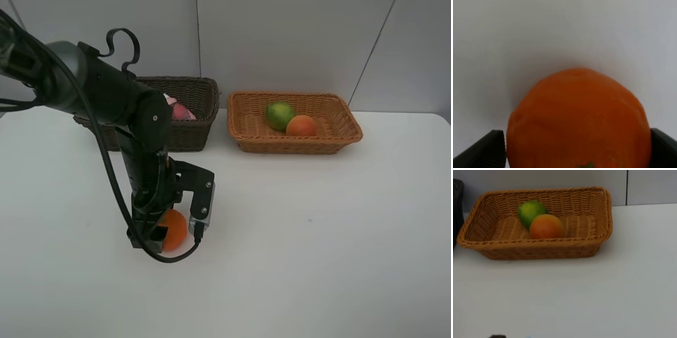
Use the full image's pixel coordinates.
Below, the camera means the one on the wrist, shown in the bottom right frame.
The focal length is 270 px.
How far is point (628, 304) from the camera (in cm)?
46.7
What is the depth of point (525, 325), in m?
0.447
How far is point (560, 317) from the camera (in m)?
0.455
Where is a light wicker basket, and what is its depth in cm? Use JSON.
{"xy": [536, 245], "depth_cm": 48.9}
